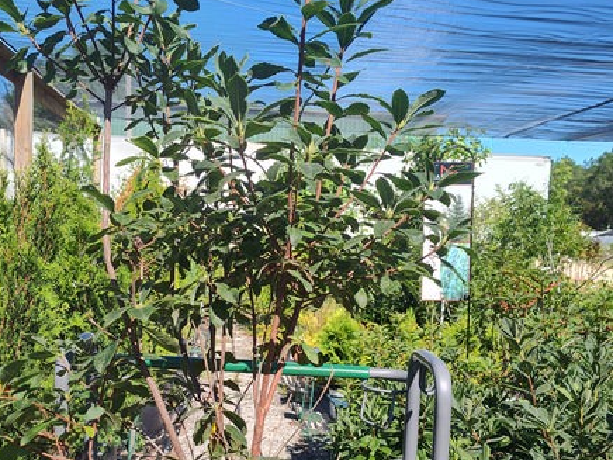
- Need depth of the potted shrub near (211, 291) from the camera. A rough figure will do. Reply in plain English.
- 131 cm or so.
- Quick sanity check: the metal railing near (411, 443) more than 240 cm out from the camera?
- No.
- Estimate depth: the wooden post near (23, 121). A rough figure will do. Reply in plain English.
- The wooden post near (23, 121) sits about 488 cm away.
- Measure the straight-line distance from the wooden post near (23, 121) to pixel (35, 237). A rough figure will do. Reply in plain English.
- Around 143 cm, point to point.
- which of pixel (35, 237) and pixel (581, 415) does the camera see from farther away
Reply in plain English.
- Pixel (35, 237) sits farther back.
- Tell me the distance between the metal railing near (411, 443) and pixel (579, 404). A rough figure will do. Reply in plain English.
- Somewhere around 38 cm.
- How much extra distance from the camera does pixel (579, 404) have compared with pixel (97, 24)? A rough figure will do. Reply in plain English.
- By about 33 cm.
